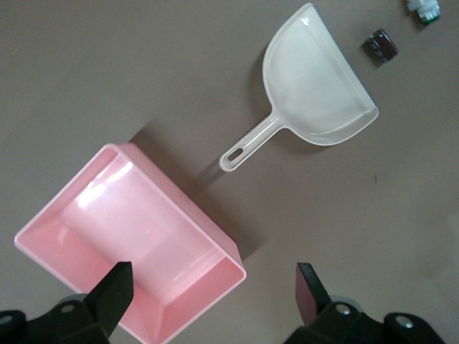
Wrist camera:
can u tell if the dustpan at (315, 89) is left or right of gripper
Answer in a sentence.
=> For alignment with the dustpan at (315, 89), the direction of travel is right.
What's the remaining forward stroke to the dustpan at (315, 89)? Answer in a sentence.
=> Along the tool axis, the dustpan at (315, 89) sits beyond the tool tip by 0.360 meters.
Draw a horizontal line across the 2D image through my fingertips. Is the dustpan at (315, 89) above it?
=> Yes.
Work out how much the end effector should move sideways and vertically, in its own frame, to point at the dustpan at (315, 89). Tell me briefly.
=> Move 0.163 meters to the right and 0.187 meters up.
